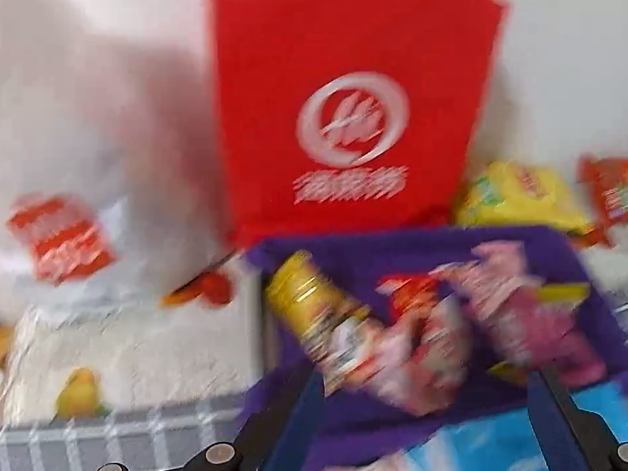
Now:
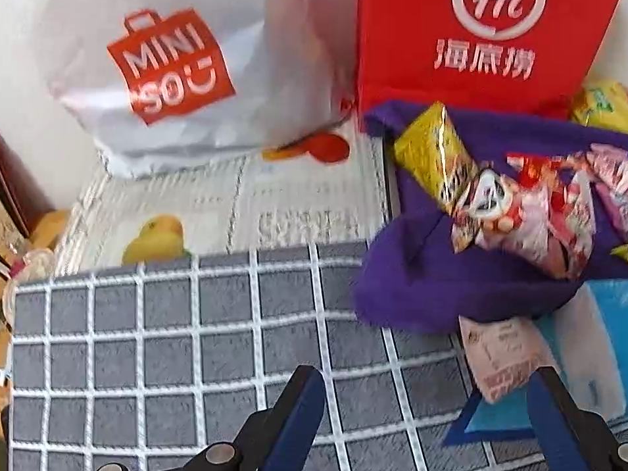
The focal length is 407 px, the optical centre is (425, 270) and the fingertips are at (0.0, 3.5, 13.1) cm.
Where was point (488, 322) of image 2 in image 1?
[355, 465]
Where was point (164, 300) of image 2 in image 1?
[90, 455]
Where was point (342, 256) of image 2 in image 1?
[226, 410]
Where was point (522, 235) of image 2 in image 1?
[380, 382]
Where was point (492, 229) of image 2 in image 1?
[349, 380]
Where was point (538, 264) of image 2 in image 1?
[397, 407]
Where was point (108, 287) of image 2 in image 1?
[47, 444]
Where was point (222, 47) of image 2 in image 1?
[98, 220]
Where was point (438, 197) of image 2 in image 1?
[303, 347]
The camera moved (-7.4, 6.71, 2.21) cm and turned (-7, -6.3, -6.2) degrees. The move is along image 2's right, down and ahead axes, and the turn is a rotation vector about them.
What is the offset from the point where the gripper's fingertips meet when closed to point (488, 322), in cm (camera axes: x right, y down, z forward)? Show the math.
Same point in image 1: (355, 465)
Lens distortion: too large to triangulate
Estimated depth ≈ 24.9 cm
Right of the camera = (x - centre x) · depth / focal length = (488 - 425) · 24.9 / 407 = 3.9 cm
Down from the camera = (y - centre y) · depth / focal length = (322 - 270) · 24.9 / 407 = 3.2 cm
Offset = (right, down, depth) - fingertips = (3.9, 3.2, 24.9) - (0.0, 3.5, 13.1) = (3.9, -0.3, 11.8) cm
Between the fingers? no
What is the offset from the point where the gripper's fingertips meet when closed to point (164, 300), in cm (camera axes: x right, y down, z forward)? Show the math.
Same point in image 1: (90, 455)
Lens distortion: too large to triangulate
Estimated depth ≈ 23.2 cm
Right of the camera ≈ -17.6 cm
Down from the camera ≈ 2.0 cm
Offset = (right, down, depth) - fingertips = (-17.6, 2.0, 23.2) - (0.0, 3.5, 13.1) = (-17.6, -1.5, 10.1) cm
Between the fingers? no
